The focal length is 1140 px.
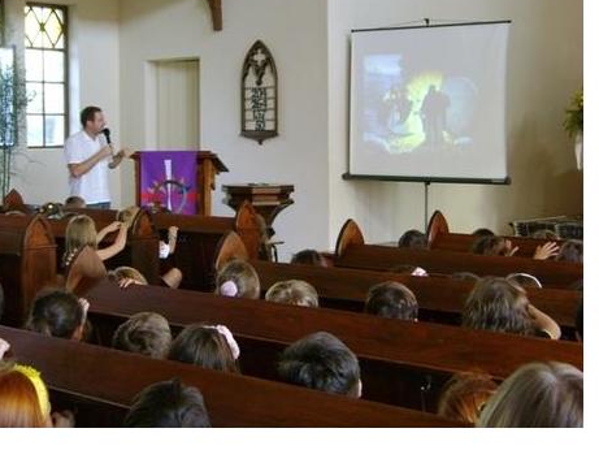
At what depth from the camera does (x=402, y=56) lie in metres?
8.76

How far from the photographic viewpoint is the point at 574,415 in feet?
7.50

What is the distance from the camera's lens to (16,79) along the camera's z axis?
10.1 meters

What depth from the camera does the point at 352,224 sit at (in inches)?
230

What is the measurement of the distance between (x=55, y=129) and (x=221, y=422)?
8307 mm

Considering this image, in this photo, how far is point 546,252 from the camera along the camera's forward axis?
5768 millimetres

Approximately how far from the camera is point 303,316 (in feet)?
11.9

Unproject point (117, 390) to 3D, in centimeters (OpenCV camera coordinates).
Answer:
(-47, 43, 297)

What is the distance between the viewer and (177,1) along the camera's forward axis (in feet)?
33.6

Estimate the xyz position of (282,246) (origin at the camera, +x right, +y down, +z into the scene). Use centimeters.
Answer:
(-14, 17, 927)

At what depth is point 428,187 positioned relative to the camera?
9.16m

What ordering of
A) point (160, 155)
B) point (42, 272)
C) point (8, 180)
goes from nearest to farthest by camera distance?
point (42, 272)
point (160, 155)
point (8, 180)

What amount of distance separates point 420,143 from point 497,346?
18.4 feet

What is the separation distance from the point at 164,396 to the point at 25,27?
27.5 ft

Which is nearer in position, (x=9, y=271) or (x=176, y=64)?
(x=9, y=271)

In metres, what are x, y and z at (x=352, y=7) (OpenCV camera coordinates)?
(0.42, -1.73, 9.03)

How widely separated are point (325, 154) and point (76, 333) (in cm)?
558

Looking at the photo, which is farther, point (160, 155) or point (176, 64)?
point (176, 64)

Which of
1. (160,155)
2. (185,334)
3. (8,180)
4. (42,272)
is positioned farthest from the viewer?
(8,180)

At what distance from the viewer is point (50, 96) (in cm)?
1060

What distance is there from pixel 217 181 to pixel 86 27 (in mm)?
2132

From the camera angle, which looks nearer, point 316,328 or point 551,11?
point 316,328

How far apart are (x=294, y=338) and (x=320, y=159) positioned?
18.3 feet
